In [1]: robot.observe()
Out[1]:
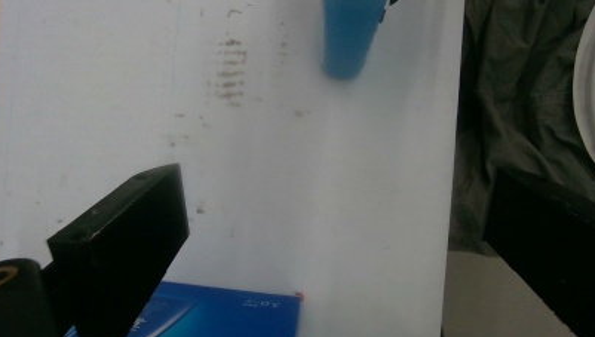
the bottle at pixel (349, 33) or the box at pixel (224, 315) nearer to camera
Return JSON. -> {"estimate": "bottle"}
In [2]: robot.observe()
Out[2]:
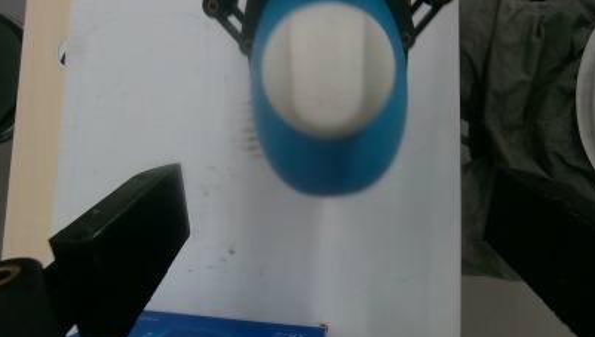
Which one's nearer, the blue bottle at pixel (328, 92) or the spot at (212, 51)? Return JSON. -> {"estimate": "blue bottle at pixel (328, 92)"}
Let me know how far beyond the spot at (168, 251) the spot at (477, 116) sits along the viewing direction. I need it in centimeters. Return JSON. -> {"estimate_cm": 39.2}
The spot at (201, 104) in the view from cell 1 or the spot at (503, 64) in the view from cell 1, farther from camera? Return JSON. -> {"estimate": "spot at (503, 64) in the view from cell 1"}
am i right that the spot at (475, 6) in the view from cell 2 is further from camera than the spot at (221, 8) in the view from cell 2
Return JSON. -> {"estimate": true}
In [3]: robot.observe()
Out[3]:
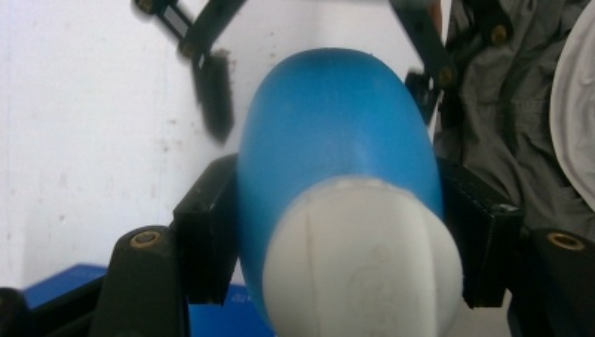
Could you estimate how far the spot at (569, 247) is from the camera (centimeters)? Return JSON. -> {"estimate_cm": 6.6}
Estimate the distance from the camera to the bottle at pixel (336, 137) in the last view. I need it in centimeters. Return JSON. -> {"estimate_cm": 7.7}
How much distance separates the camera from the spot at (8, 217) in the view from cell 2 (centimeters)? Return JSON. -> {"estimate_cm": 43.1}
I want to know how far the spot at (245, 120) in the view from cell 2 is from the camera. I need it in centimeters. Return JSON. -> {"estimate_cm": 39.1}
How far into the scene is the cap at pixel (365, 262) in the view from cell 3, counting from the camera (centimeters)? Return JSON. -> {"estimate_cm": 5.7}
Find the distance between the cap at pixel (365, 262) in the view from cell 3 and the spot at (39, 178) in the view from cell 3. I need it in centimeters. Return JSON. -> {"estimate_cm": 44.0}
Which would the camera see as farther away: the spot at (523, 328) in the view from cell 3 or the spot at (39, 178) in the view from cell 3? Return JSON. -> {"estimate": "spot at (39, 178) in the view from cell 3"}
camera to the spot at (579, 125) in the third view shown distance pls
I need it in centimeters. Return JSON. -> {"estimate_cm": 39.9}
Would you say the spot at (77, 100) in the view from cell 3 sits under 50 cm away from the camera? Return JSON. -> {"estimate": true}
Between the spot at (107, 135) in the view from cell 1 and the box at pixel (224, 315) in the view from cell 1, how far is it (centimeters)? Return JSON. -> {"estimate_cm": 22.5}
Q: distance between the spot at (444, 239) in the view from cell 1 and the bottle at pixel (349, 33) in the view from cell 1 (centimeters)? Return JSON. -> {"estimate_cm": 22.3}
